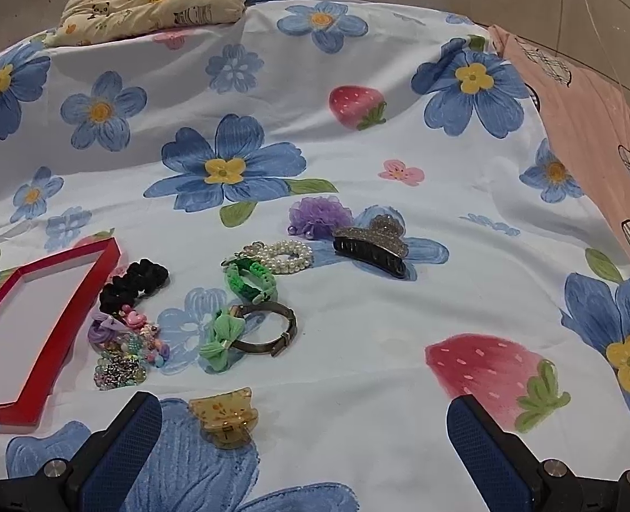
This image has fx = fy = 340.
(1) Is the spot at pixel (166, 438) nearer than 5 inches to the camera or not? Yes or no?
Solution: No.
(2) Work out which of the spot at pixel (391, 190) and the spot at pixel (501, 451) is closer to the camera.
Solution: The spot at pixel (501, 451).
(3) Taking the spot at pixel (595, 292) as the reference, how far behind it is the spot at pixel (364, 14) in depth?
Solution: 10.8 inches.
(4) Out of the spot at pixel (67, 113) and the spot at pixel (301, 229), which one is the farther away?
Solution: The spot at pixel (67, 113).
